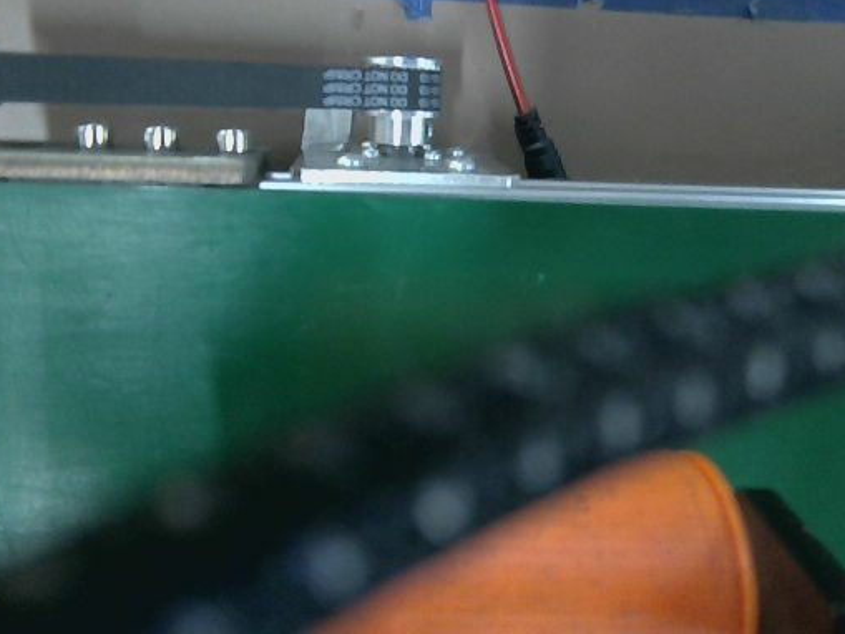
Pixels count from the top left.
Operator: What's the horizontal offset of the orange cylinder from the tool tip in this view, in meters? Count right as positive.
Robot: 0.022
